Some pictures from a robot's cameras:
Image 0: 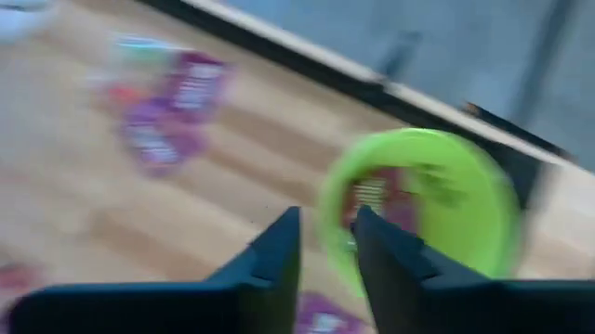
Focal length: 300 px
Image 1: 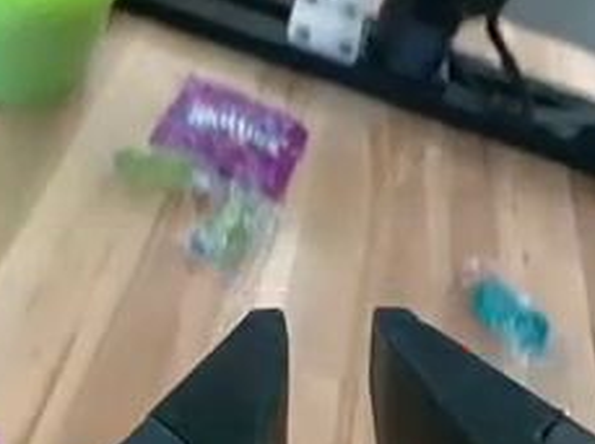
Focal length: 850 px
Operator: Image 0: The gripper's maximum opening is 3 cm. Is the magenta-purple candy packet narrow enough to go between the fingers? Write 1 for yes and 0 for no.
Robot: 0
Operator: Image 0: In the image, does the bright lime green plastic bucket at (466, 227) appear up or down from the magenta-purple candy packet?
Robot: down
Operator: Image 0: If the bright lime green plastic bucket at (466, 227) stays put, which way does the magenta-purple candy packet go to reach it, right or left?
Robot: right
